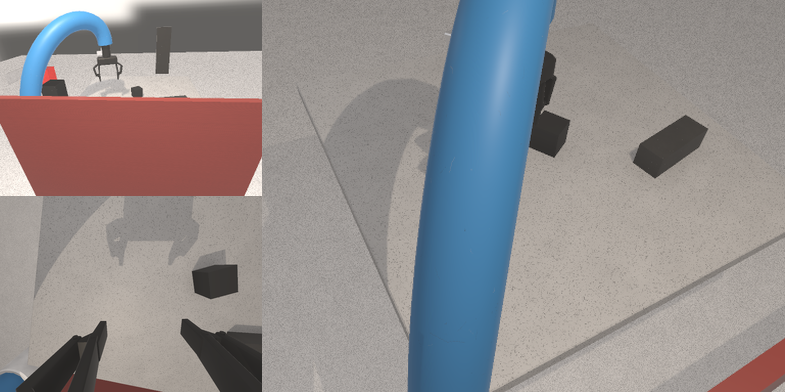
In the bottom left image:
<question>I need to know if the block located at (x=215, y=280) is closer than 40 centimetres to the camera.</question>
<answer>Yes</answer>
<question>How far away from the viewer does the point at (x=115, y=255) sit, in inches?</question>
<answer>About 9.5 inches</answer>
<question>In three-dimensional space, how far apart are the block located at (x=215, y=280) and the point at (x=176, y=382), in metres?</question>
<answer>About 0.323 metres</answer>
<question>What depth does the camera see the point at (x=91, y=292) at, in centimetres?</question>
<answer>About 25.9 centimetres</answer>
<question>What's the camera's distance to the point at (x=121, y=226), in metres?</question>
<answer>About 0.227 metres</answer>
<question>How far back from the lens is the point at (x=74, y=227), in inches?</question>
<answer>About 8.8 inches</answer>
